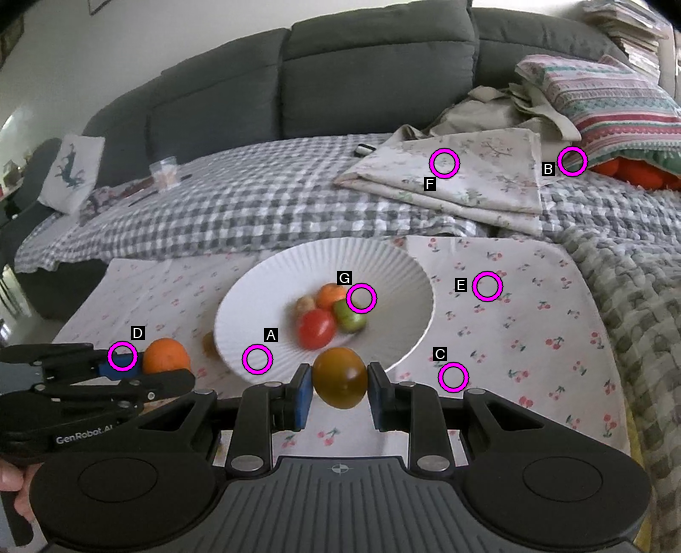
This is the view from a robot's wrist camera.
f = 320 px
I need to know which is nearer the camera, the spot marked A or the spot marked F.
the spot marked A
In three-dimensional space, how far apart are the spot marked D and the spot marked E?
0.35 meters
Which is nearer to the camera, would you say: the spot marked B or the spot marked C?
the spot marked C
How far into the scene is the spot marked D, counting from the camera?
0.19 meters
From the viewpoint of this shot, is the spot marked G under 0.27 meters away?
no
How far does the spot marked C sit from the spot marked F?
0.38 meters
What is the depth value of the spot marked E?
0.32 meters
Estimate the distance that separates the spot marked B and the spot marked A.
0.56 meters
